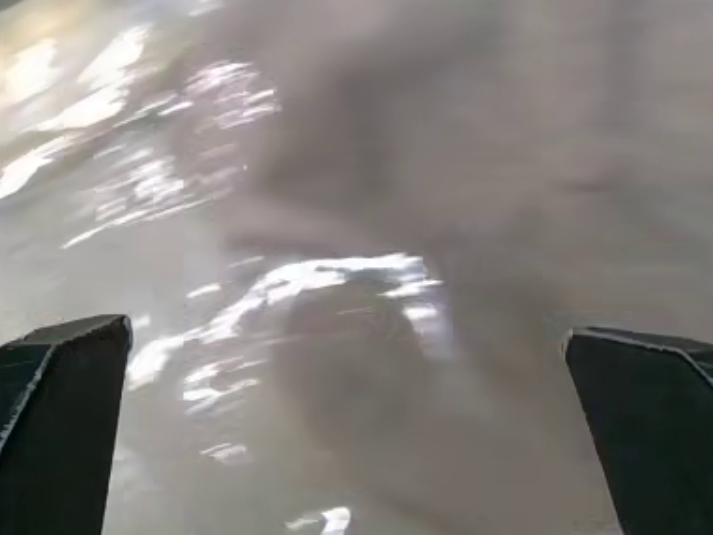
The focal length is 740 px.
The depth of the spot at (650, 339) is 9 cm.
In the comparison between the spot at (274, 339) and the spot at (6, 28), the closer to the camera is the spot at (274, 339).
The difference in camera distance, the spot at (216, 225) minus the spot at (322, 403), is 4 cm.
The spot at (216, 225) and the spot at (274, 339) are 5 cm apart.
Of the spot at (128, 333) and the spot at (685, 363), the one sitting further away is the spot at (128, 333).
